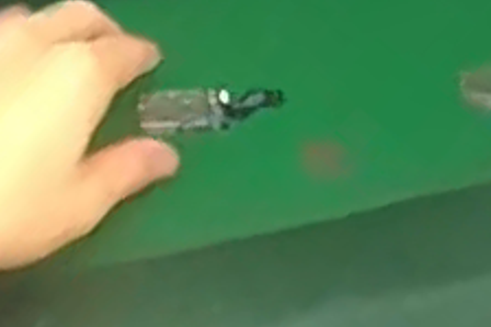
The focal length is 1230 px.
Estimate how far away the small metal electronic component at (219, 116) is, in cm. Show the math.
Edges: (136, 108), (283, 103)
Real span ≈ 6.1 cm
Span in pixels = √((283 - 136)² + (108 - 103)²) = 147 px
Depth = focal length · real span / span in pixels = 1230 · 6.1 / 147 = 51.0 cm
